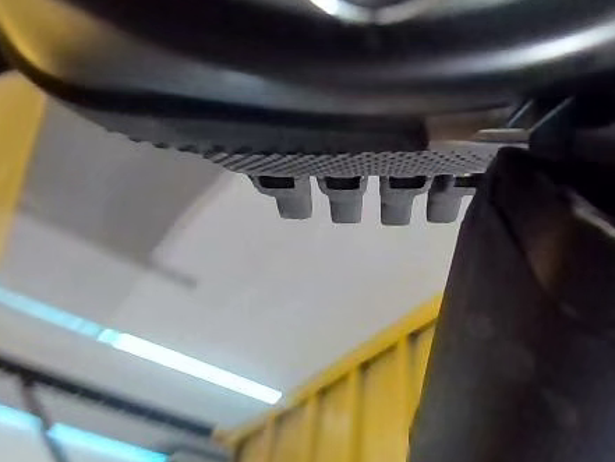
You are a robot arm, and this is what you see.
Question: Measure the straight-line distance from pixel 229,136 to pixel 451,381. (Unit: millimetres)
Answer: 49 mm.

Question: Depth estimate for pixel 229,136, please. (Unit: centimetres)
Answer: 6.5 cm.

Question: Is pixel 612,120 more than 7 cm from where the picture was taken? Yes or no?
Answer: No.

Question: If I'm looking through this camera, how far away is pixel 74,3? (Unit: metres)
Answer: 0.049 m.

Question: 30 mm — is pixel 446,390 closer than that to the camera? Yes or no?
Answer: No.

